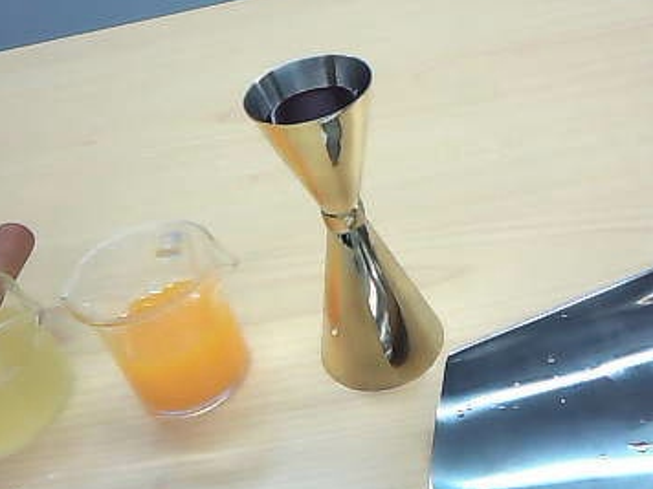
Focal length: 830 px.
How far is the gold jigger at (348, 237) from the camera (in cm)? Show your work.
Actual span ~ 13.1 cm
Edges: (299, 61), (390, 386)
Span in the image = sqrt((390 - 299)**2 + (386 - 61)**2) = 337 px
Depth = focal length * actual span / span in the image = 830 * 13.1 / 337 = 32.3 cm
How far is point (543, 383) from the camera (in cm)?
29.4
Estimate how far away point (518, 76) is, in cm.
49.4
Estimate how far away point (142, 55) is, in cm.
64.2
